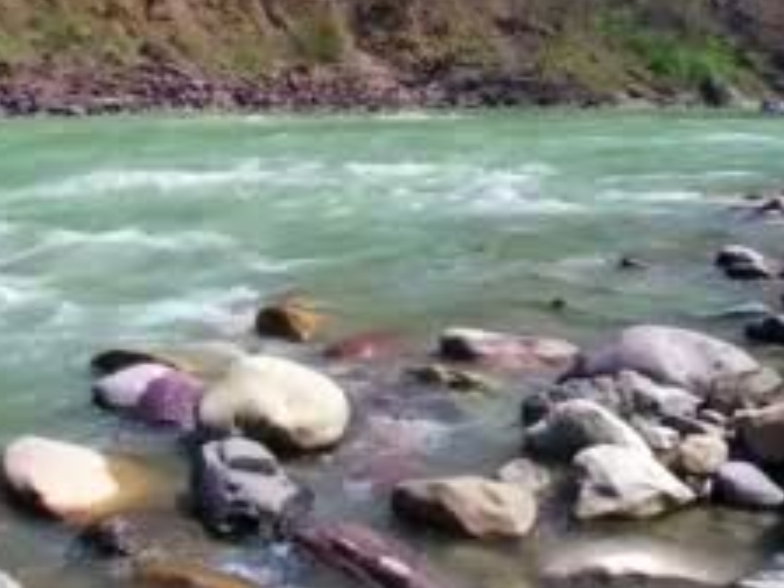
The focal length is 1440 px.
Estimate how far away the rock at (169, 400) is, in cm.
571.1
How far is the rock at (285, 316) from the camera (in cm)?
726.0
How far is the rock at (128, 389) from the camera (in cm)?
589.8
